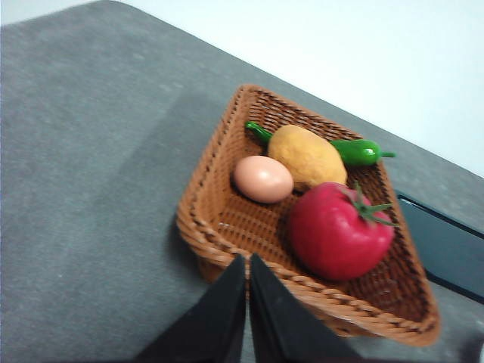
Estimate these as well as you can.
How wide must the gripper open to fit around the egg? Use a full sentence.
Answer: The true width of the egg is 2.4 inches.
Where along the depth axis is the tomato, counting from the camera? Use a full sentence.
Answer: Along the camera's viewing axis, the tomato is 9.9 inches out.
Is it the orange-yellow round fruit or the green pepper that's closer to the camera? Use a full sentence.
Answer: Of the two, the orange-yellow round fruit and the green pepper, the one nearest the camera is the orange-yellow round fruit.
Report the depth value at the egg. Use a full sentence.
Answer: The camera's distance to the egg comes out to 12.2 inches.
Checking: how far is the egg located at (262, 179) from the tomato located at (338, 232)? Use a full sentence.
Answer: The 3D distance between the egg and the tomato comes to 3.4 inches.
